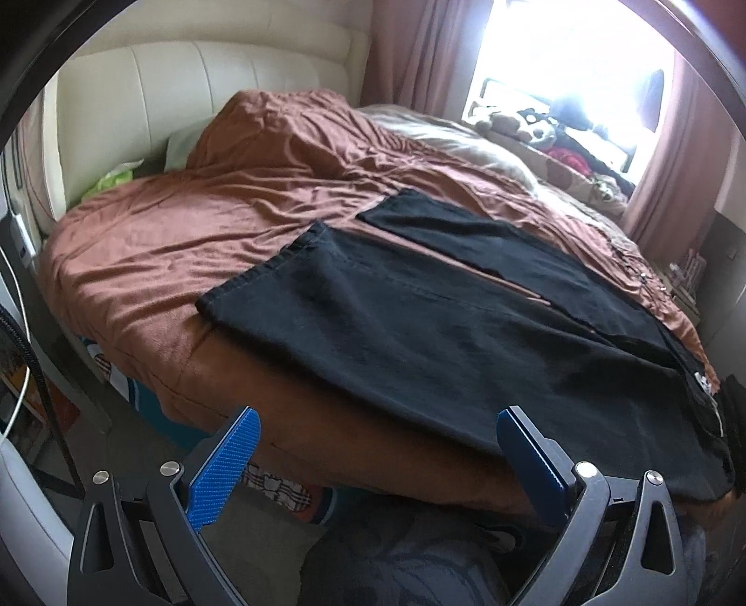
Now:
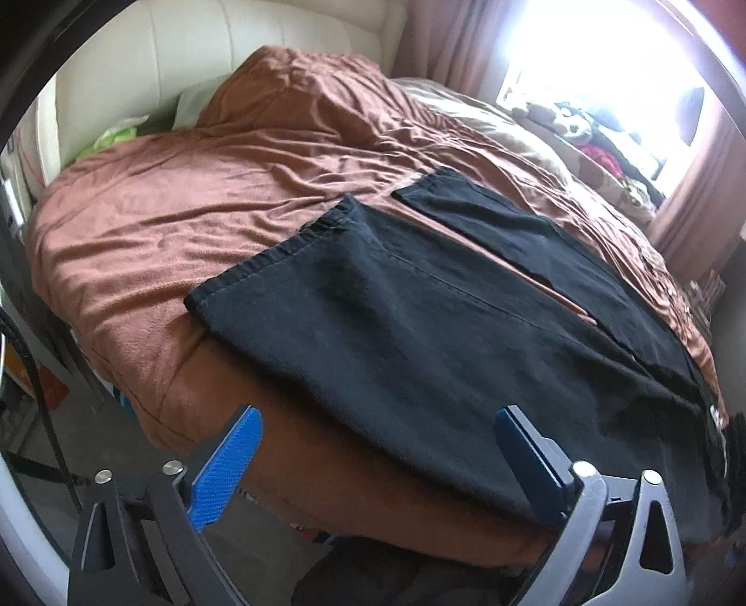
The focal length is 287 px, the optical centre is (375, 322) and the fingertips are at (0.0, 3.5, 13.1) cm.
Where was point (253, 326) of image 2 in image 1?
[248, 318]
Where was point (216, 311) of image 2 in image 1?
[220, 308]
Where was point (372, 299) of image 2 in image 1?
[336, 295]
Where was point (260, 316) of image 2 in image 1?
[253, 311]
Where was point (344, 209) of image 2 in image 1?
[315, 231]
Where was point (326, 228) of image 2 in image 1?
[300, 247]
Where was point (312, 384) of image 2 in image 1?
[294, 352]
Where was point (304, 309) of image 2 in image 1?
[285, 304]
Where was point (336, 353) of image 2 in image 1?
[311, 332]
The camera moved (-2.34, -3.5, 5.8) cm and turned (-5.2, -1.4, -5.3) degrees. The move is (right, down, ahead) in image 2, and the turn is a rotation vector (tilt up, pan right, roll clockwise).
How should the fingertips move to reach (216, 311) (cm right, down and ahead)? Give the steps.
Match in image 1: (220, 308)
Lens distortion: large, but it mostly cancels out here
Without the rotation = (220, 308) rotated by (5.2, 1.4, 5.3) degrees = (230, 268)
Parallax in y = 268 - 311 = -43 px
Pixels from centre = 268 - 322 = -54 px
Depth = (focal length × move down - pixels from centre × move ahead) / parallax = (287 × (-3.5) - (-54) × 5.8) / (-43) = (-1004.5 - (-313.2)) / (-43) = -691.3 / (-43) = 16.1 cm
Right of the camera ≈ -10.0 cm
Down from the camera ≈ -0.7 cm
Offset = (right, down, depth) - fingertips = (-10.0, -0.7, 16.1) - (0.0, 3.5, 13.1) = (-10.0, -4.2, 3.0) cm
Between the fingers? no
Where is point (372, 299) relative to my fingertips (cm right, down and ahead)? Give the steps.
Match in image 1: (336, 295)
Lens distortion: small
Without the rotation = (336, 295) rotated by (5.2, 1.4, 5.3) degrees = (347, 265)
Parallax in y = 265 - 299 = -34 px
Pixels from centre = 265 - 322 = -57 px
Depth = (focal length × move down - pixels from centre × move ahead) / parallax = (287 × (-3.5) - (-57) × 5.8) / (-34) = (-1004.5 - (-330.6)) / (-34) = -673.9 / (-34) = 19.8 cm
Right of the camera = (x - centre x) × depth / focal length = (372 - 375) × 19.8 / 287 = -0.2 cm
Down from the camera = (y - centre y) × depth / focal length = (299 - 322) × 19.8 / 287 = -1.6 cm
Offset = (right, down, depth) - fingertips = (-0.2, -1.6, 19.8) - (0.0, 3.5, 13.1) = (-0.2, -5.1, 6.7) cm
Between the fingers? no
